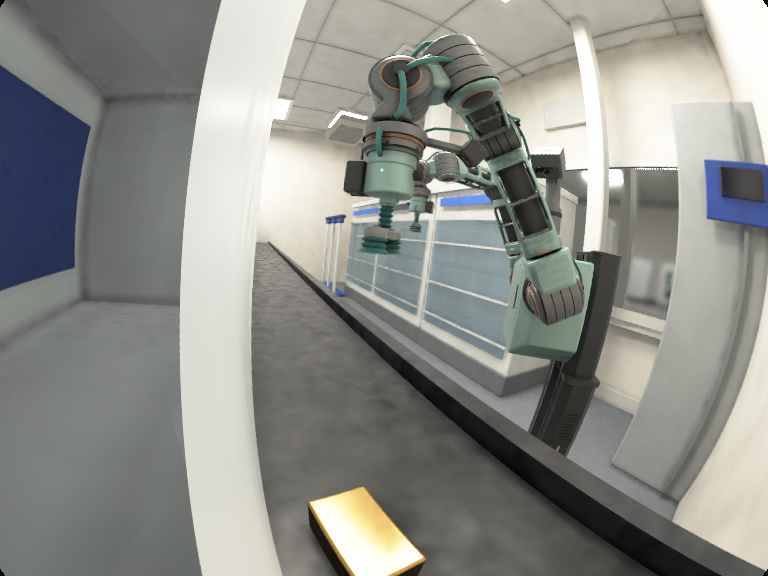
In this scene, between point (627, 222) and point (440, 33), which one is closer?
point (627, 222)

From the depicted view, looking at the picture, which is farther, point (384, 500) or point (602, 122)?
point (602, 122)

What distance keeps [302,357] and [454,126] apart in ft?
17.063

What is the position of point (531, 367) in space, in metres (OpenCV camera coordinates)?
(1.420, 0.765, 2.440)

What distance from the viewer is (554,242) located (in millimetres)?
475

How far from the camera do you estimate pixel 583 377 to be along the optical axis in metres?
0.646

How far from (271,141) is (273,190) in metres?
1.335

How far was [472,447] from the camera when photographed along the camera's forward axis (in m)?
0.358

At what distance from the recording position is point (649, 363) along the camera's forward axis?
1794 millimetres

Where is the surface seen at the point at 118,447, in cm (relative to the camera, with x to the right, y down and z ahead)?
(-32.2, 19.3, 20.1)

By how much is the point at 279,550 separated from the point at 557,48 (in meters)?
4.370

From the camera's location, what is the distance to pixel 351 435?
0.368 m

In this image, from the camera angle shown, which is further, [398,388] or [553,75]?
[553,75]

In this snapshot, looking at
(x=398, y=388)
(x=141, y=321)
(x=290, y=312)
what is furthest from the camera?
(x=290, y=312)

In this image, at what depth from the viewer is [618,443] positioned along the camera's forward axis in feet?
4.810

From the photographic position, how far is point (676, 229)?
1.539 meters

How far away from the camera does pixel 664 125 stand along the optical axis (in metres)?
1.481

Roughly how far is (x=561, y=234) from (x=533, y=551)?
2.694 meters

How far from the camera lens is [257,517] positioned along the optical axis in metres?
0.060

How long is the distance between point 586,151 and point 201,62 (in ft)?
11.420

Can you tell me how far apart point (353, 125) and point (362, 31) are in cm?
306.6

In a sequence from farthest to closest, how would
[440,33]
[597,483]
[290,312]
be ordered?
[440,33]
[290,312]
[597,483]

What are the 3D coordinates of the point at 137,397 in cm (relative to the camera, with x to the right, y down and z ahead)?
(-38.2, 17.0, 30.5)
